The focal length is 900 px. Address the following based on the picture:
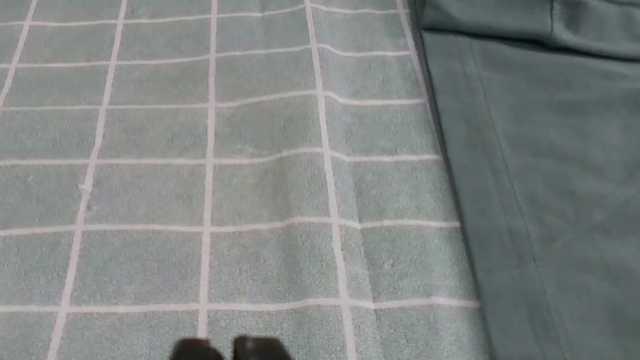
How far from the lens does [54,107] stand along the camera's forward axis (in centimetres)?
38.9

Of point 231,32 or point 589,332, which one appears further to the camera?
point 231,32

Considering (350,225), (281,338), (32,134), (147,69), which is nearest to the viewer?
(281,338)

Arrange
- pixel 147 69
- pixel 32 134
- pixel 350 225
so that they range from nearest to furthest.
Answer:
1. pixel 350 225
2. pixel 32 134
3. pixel 147 69

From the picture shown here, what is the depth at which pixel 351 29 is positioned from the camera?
44.6 cm

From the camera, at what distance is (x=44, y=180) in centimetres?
35.1

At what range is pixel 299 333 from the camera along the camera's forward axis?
29.4 centimetres

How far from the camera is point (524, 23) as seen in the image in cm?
43.9

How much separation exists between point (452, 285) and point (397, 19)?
0.182 meters

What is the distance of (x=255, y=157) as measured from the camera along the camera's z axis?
364 mm

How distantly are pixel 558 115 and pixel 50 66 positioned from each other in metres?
0.227

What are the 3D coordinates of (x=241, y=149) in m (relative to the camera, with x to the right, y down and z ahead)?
(-0.032, -0.012, 0.369)

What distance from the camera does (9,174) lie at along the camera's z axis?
0.353 m

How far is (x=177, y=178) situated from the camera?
35.3 cm

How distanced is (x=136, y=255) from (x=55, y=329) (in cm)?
4.2

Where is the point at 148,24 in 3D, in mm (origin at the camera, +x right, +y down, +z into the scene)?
(-86, -79, 449)

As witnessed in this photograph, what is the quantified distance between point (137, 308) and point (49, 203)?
0.068m

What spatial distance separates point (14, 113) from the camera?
386mm

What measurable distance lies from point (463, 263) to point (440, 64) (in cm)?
12.6

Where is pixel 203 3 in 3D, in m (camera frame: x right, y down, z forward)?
(-0.060, -0.092, 0.465)

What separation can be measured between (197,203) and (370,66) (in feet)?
0.398

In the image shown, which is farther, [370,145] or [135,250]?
[370,145]

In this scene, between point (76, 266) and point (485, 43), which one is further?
point (485, 43)
